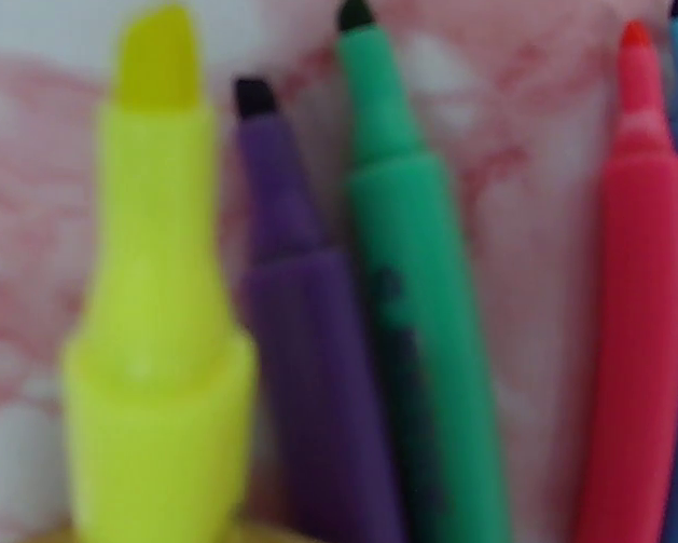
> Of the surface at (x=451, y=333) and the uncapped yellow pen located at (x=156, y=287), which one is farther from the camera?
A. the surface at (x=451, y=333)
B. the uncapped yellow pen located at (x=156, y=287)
A
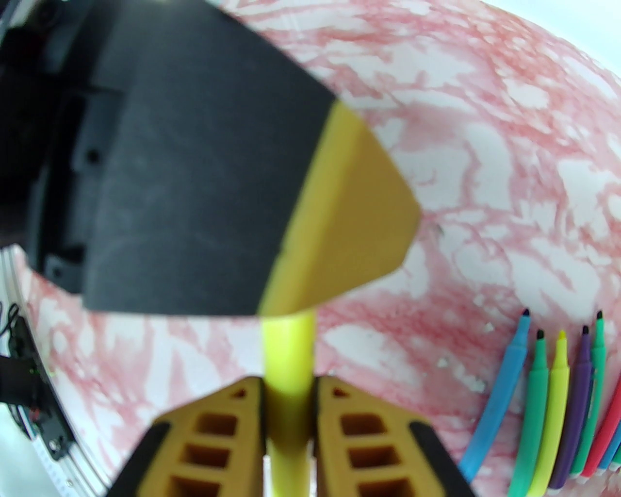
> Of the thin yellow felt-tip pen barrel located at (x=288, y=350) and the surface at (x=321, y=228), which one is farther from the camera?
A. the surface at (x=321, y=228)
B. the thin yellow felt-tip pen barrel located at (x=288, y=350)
B
